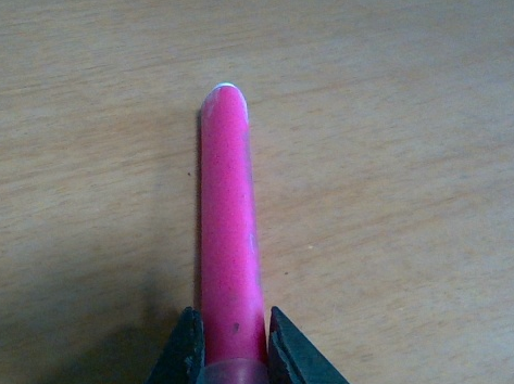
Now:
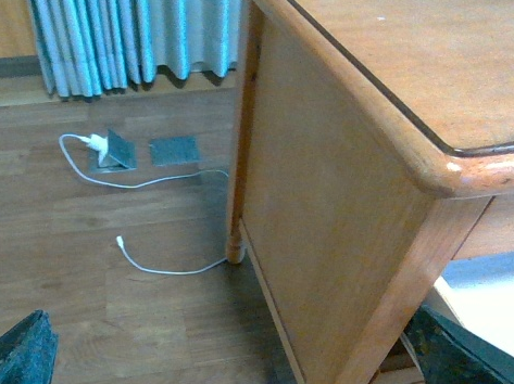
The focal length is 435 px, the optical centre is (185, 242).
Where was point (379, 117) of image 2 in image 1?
out of view
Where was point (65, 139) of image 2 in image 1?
out of view
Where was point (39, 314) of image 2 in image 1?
on the gripper
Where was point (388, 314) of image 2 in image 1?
out of view
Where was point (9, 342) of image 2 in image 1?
on the gripper
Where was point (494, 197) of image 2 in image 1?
out of view
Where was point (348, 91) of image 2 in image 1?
out of view
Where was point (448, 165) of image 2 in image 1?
out of view
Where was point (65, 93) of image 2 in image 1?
out of view
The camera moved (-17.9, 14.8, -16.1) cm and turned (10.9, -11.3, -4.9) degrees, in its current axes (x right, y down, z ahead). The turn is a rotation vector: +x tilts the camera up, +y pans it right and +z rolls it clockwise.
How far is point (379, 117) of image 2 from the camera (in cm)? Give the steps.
In image 1: out of view, so can't triangulate
Depth ≈ 24.7 cm
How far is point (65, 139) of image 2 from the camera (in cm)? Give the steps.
In image 1: out of view, so can't triangulate
Depth ≈ 118.6 cm
